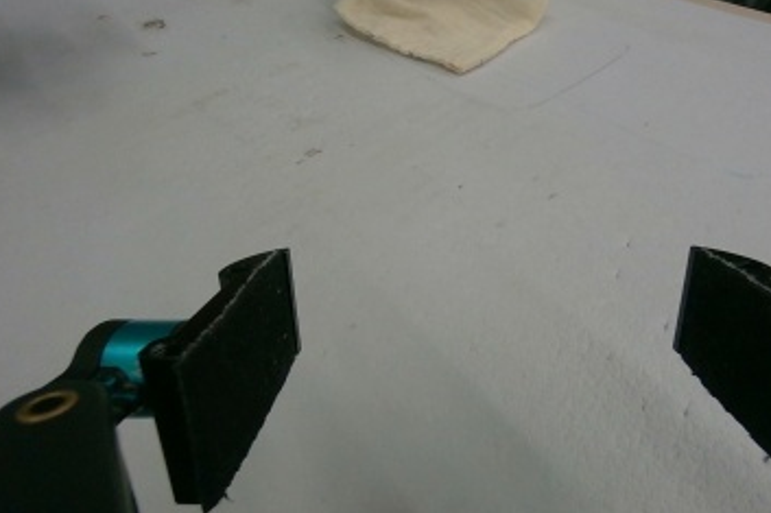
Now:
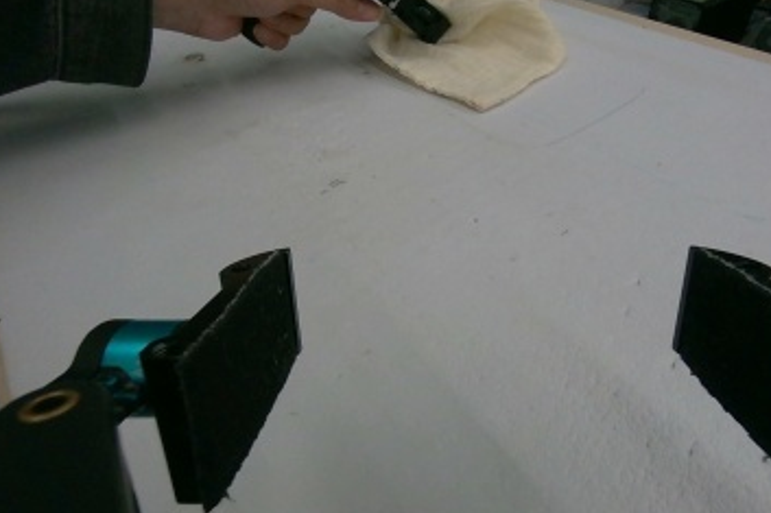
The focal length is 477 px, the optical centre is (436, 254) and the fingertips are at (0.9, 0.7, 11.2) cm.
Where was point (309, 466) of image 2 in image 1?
[300, 449]
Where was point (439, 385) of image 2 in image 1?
[429, 357]
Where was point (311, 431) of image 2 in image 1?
[300, 412]
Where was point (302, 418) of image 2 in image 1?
[290, 398]
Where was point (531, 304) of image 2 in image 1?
[520, 270]
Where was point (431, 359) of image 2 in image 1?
[419, 330]
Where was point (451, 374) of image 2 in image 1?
[440, 345]
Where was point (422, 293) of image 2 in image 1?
[407, 263]
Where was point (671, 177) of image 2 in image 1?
[657, 137]
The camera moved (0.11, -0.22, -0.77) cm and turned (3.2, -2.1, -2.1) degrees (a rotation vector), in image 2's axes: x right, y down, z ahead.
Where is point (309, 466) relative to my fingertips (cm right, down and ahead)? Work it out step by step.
Match in image 1: (300, 449)
Lens distortion: small
With the camera's turn undone = (300, 449) rotated by (-3.2, 2.1, 2.1) degrees = (308, 474)
Shift in y = 474 - 466 = 8 px, too small to triangulate
Depth ≈ 15.4 cm
Right of the camera = (x - centre x) × depth / focal length = (309 - 436) × 15.4 / 477 = -4.1 cm
Down from the camera = (y - centre y) × depth / focal length = (466 - 254) × 15.4 / 477 = 6.8 cm
From the fingertips = (right, down, depth) - fingertips = (-4.1, 6.8, 15.4) - (0.9, 0.7, 11.2) = (-5.0, 6.1, 4.2) cm
Between the fingers? no
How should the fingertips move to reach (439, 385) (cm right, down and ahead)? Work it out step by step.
Match in image 1: (429, 357)
Lens distortion: small
With the camera's turn undone = (429, 357) rotated by (-3.2, 2.1, 2.1) degrees = (442, 385)
Shift in x = 442 - 439 = 3 px, too small to triangulate
Depth ≈ 17.4 cm
Right of the camera = (x - centre x) × depth / focal length = (439 - 436) × 17.4 / 477 = 0.1 cm
Down from the camera = (y - centre y) × depth / focal length = (385 - 254) × 17.4 / 477 = 4.8 cm
From the fingertips = (right, down, depth) - fingertips = (0.1, 4.8, 17.4) - (0.9, 0.7, 11.2) = (-0.8, 4.1, 6.2) cm
Between the fingers? no
